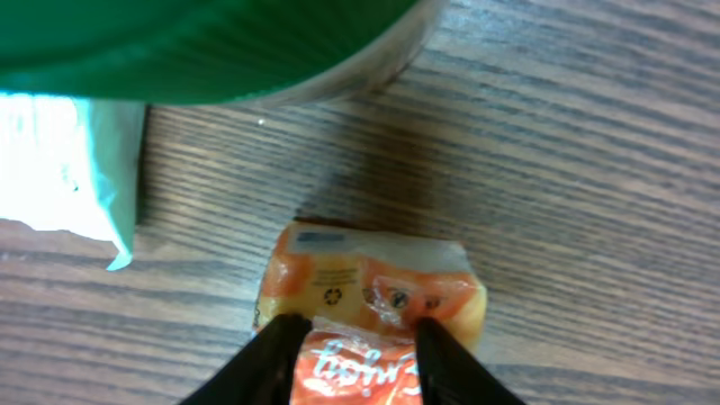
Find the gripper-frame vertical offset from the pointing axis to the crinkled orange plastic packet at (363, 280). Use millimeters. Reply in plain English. 18 millimeters up.
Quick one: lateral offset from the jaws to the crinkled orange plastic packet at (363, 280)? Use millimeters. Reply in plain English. 2 millimeters right.
